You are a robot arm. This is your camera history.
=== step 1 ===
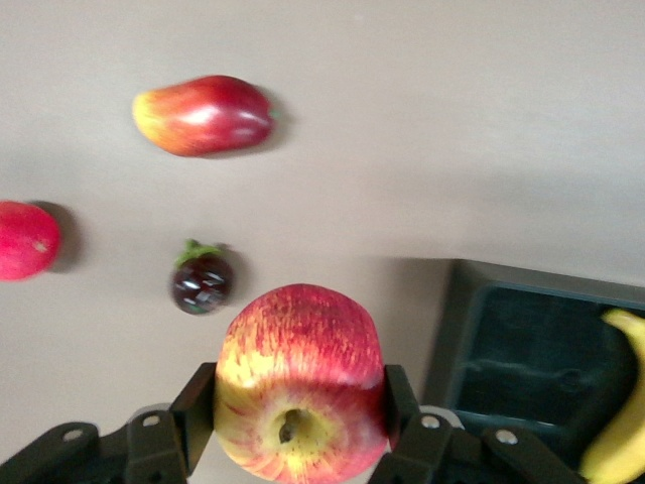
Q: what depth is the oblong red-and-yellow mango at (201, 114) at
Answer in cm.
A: 31.2 cm.
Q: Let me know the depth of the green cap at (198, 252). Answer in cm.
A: 37.2 cm.
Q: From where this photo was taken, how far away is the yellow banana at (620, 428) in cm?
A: 39.7 cm.
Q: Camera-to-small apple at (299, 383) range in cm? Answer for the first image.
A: 13.2 cm.
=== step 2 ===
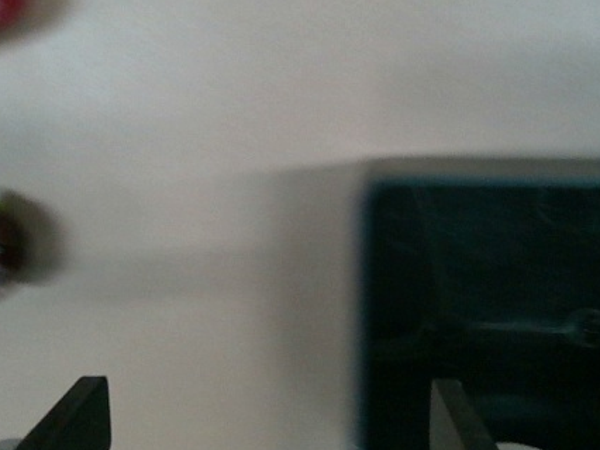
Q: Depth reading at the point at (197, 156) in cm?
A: 34.0 cm.
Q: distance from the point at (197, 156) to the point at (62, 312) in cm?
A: 14.9 cm.
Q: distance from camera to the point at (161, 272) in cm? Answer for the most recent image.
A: 36.4 cm.
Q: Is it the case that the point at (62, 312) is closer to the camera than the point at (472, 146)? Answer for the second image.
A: No.
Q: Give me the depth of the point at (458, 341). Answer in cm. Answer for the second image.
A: 36.5 cm.
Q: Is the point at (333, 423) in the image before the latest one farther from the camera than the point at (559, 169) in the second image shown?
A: No.
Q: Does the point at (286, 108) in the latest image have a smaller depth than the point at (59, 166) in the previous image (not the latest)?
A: Yes.
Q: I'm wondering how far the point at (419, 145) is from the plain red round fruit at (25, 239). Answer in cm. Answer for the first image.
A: 37.0 cm.
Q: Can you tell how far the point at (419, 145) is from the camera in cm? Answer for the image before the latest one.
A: 36.4 cm.
